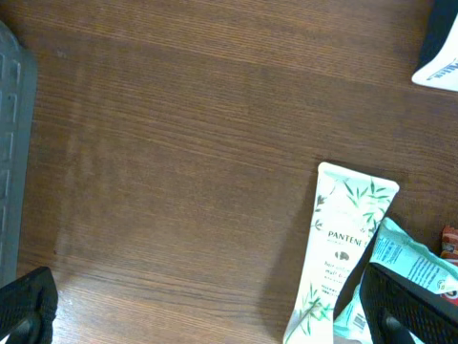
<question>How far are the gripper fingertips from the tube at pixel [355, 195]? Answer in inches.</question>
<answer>10</answer>
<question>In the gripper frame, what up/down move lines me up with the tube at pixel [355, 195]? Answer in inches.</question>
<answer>3 down</answer>
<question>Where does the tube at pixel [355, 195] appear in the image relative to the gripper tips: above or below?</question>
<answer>above</answer>
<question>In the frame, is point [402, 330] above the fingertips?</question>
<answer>no</answer>
